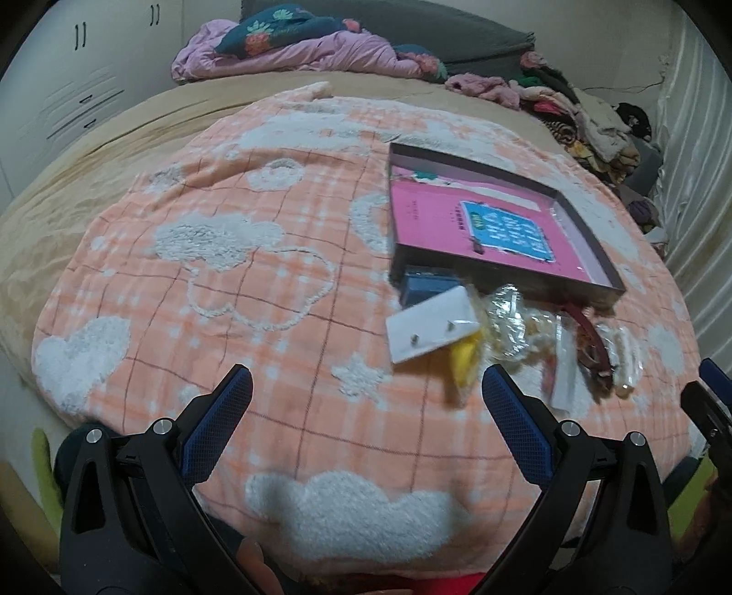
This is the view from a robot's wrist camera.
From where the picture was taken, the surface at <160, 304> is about 19.4cm away.
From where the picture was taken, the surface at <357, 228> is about 28.0cm away.
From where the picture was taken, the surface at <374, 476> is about 15.2cm away.
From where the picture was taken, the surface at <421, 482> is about 15.2cm away.
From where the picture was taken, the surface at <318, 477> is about 14.8cm away.
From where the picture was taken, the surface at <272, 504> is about 13.3cm away.
